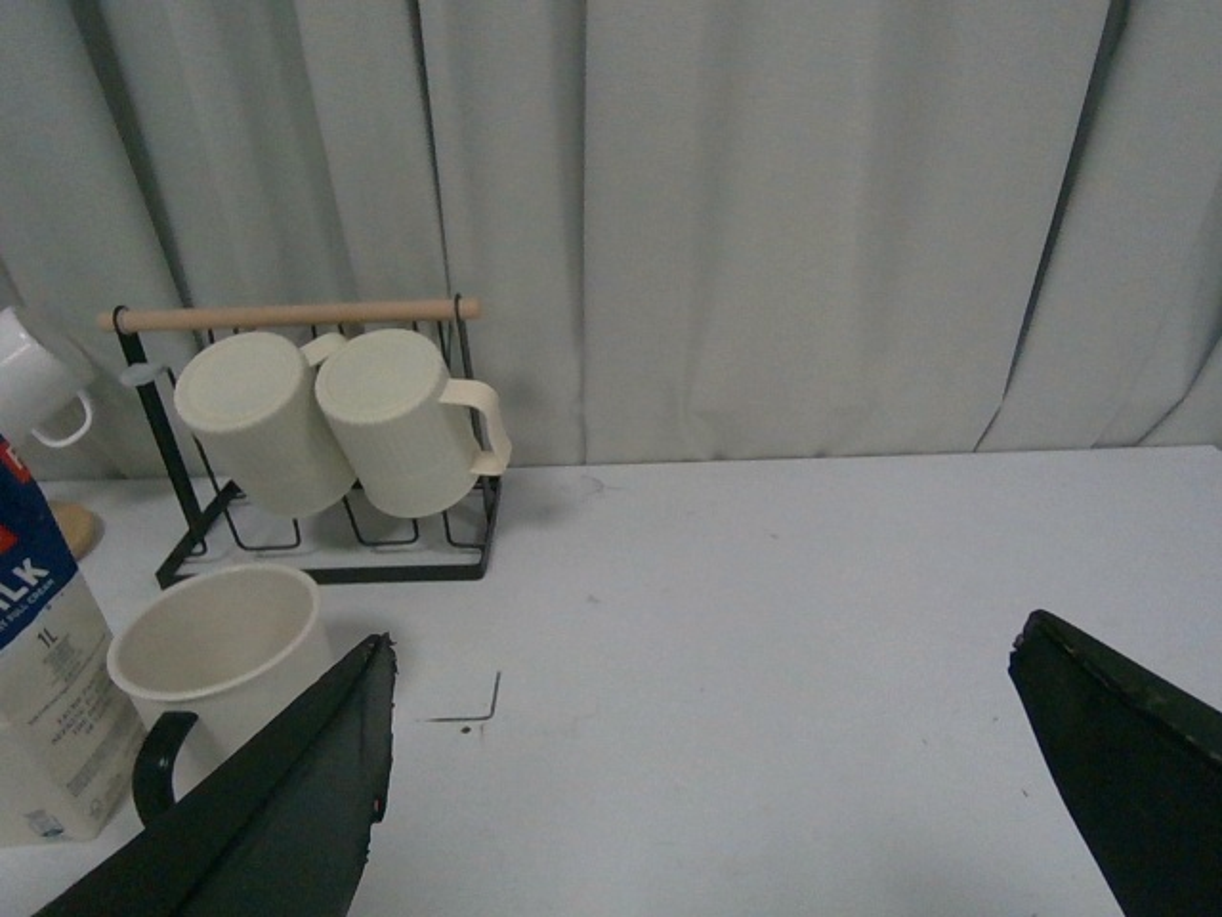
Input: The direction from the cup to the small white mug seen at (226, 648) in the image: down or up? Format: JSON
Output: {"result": "down"}
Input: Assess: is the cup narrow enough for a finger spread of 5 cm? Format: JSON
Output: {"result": false}
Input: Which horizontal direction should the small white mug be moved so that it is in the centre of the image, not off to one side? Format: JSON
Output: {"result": "right"}
